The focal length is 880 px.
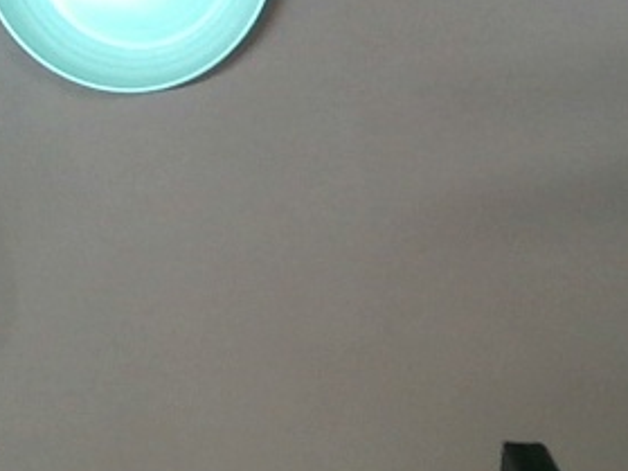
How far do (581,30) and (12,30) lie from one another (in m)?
0.380

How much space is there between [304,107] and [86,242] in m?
0.184

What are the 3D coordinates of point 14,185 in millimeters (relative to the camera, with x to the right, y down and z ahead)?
(-213, -35, 615)

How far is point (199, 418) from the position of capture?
2.152 ft

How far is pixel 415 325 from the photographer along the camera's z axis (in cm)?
63.6

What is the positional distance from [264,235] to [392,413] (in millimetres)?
163

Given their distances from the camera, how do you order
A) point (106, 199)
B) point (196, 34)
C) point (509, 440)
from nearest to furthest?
point (196, 34)
point (106, 199)
point (509, 440)

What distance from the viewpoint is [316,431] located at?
25.87 inches

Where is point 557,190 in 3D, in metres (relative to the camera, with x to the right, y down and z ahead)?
(0.169, -0.032, 0.611)

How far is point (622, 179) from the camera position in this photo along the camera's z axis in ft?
1.997

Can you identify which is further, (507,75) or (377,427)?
(377,427)

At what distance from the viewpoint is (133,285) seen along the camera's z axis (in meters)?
0.631

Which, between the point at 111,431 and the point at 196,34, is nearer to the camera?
the point at 196,34

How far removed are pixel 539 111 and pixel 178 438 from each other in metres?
0.352

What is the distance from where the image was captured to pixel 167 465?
2.183 feet

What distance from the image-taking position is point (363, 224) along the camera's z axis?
618 millimetres

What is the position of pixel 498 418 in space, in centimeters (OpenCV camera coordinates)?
(13.5, 13.2, 65.3)

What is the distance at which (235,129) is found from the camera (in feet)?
1.978

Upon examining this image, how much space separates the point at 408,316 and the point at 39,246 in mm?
270

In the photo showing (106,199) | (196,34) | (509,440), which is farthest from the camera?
(509,440)

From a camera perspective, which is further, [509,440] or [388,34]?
[509,440]

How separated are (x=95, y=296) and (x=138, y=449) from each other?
0.122 metres

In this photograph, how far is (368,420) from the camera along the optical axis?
65.4 cm
